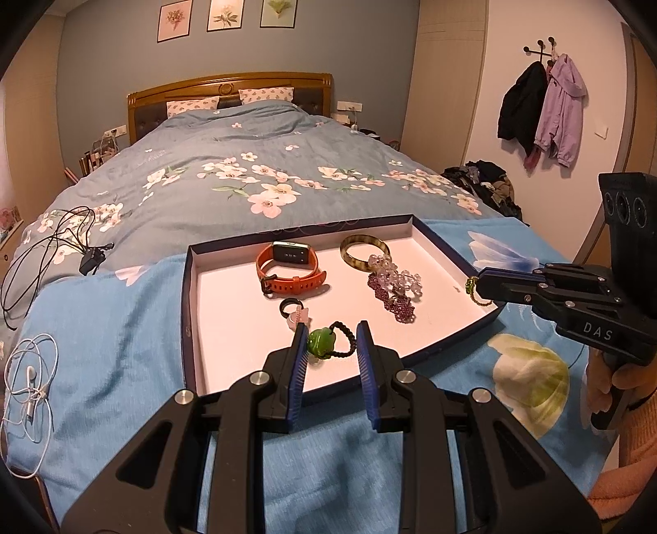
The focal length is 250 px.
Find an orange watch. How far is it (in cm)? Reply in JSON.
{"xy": [281, 251], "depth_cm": 27.1}
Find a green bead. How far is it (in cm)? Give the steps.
Location: (320, 340)
Edges: (318, 358), (324, 327)
Span in pixels = sqrt((324 - 318)^2 + (358 - 327)^2) = 32 px
True span ≈ 1.5 cm
Depth = focal length * true span / span in pixels = 250 * 1.5 / 32 = 11.7 cm
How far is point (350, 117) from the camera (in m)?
2.132
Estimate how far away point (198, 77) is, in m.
1.418
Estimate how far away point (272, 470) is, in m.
0.120
